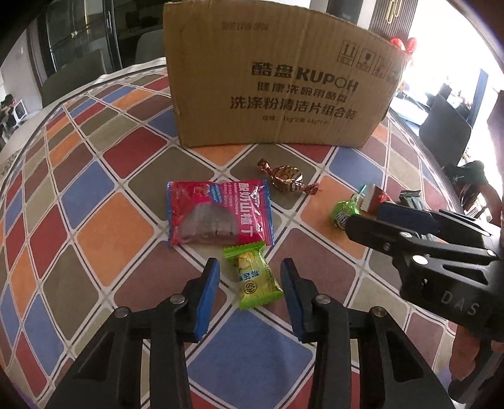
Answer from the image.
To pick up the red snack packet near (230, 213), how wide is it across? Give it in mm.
47mm
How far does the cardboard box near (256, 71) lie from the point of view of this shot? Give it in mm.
123mm
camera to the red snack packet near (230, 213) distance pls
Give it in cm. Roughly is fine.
14cm
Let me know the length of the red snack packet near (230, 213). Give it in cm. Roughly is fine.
8cm
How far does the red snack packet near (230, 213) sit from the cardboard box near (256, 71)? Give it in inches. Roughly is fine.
5in
